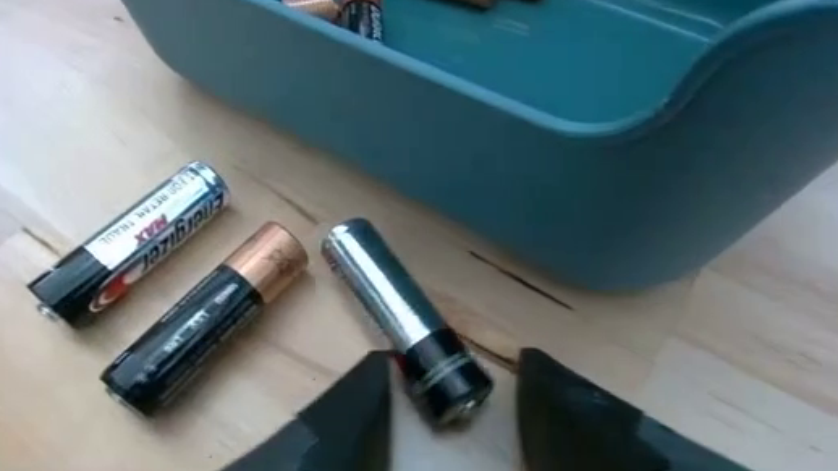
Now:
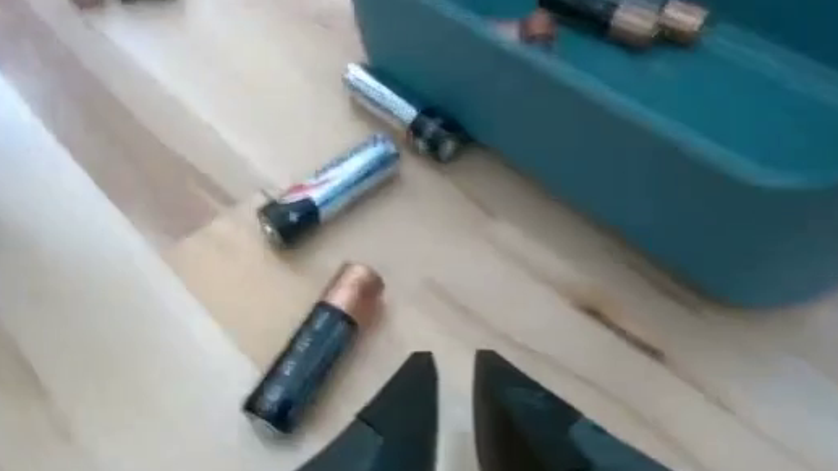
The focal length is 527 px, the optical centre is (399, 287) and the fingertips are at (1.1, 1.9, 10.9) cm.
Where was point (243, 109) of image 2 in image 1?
[8, 132]
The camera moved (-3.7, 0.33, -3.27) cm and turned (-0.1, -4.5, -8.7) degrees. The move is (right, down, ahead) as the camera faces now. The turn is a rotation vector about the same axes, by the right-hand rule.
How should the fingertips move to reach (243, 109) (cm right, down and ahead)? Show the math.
Match in image 1: (8, 132)
Lens distortion: small
Without the rotation = (8, 132) rotated by (0.1, 4.5, 8.7) degrees = (94, 87)
Parallax in x = 94 - 243 = -149 px
Pixels from centre = 94 - 399 = -305 px
Depth = (focal length * move right - pixels from centre * move ahead) / parallax = (527 * (-3.7) - (-305) * (-3.27)) / (-149) = (-1949.9 - 997.35) / (-149) = -2947.25 / (-149) = 19.8 cm
Right of the camera = (x - centre x) * depth / focal length = (243 - 399) * 19.8 / 527 = -5.9 cm
Down from the camera = (y - centre y) * depth / focal length = (109 - 287) * 19.8 / 527 = -6.7 cm
From the fingertips = (right, down, depth) - fingertips = (-5.9, -6.7, 19.8) - (1.1, 1.9, 10.9) = (-7.0, -8.6, 8.9) cm
Would closing now pinch that exact spot? no
